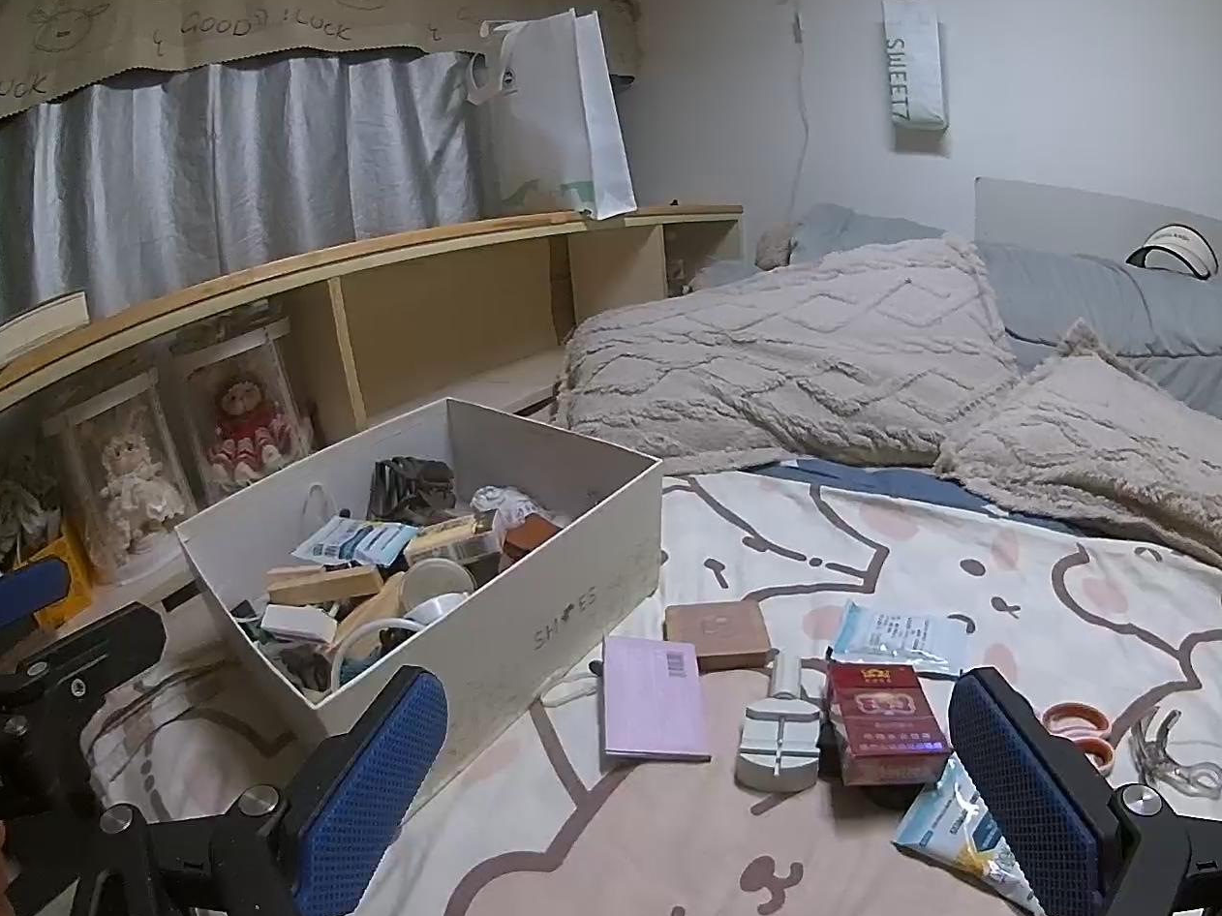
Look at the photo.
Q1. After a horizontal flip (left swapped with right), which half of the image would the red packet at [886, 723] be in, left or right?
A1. left

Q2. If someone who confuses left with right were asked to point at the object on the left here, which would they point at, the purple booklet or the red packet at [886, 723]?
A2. the red packet

